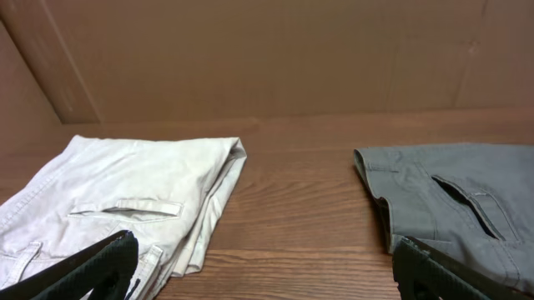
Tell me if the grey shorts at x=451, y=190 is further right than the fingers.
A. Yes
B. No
A

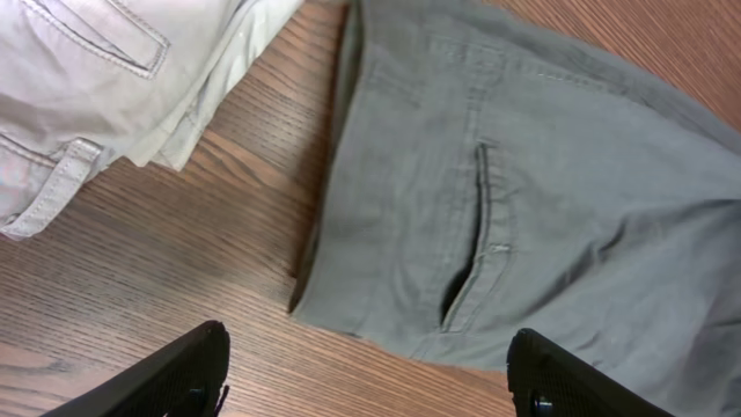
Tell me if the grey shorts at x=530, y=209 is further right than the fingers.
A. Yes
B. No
A

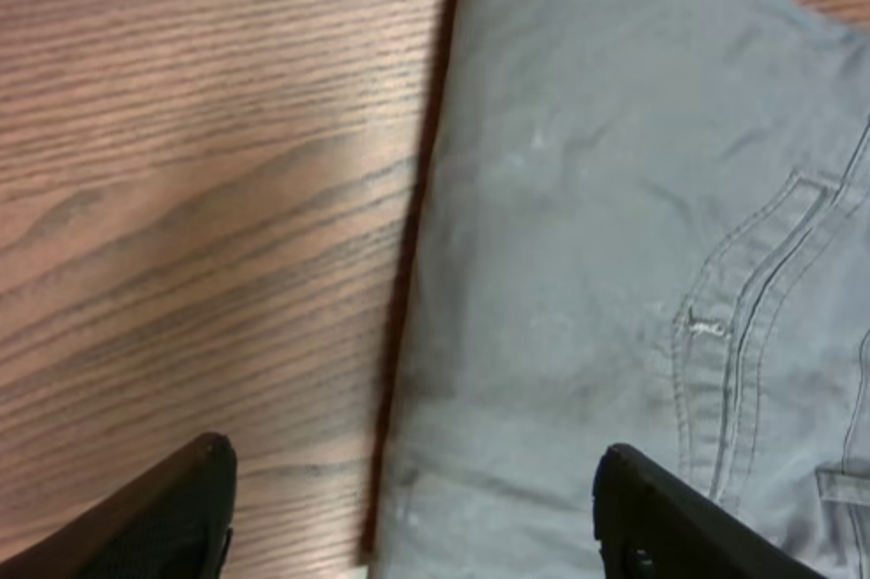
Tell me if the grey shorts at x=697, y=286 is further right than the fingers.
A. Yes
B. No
A

